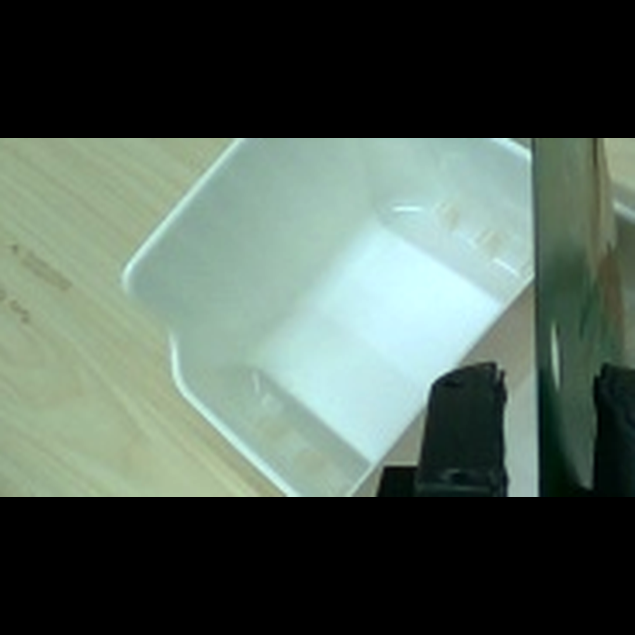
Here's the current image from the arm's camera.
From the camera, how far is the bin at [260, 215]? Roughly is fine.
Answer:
32 cm
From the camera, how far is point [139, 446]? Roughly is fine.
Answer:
38 cm
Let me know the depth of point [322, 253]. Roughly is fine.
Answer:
35 cm
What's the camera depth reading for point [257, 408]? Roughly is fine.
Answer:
33 cm
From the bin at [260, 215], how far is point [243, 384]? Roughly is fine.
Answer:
8 cm
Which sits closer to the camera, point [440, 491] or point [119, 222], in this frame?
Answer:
point [440, 491]
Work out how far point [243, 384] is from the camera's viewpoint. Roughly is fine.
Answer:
34 cm
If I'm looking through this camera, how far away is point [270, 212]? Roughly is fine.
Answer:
32 cm
